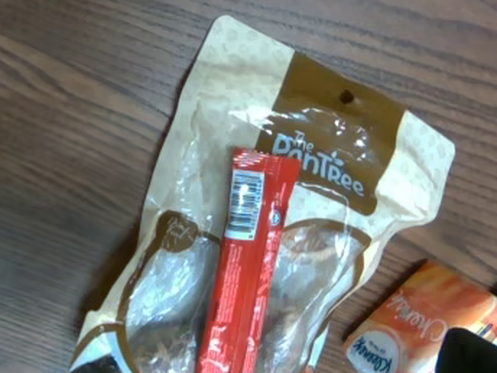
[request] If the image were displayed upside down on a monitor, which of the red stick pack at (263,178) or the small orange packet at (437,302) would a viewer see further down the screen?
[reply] the red stick pack
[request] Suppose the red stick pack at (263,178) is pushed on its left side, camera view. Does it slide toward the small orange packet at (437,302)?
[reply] yes
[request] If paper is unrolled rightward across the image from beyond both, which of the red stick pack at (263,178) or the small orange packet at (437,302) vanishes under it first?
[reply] the red stick pack
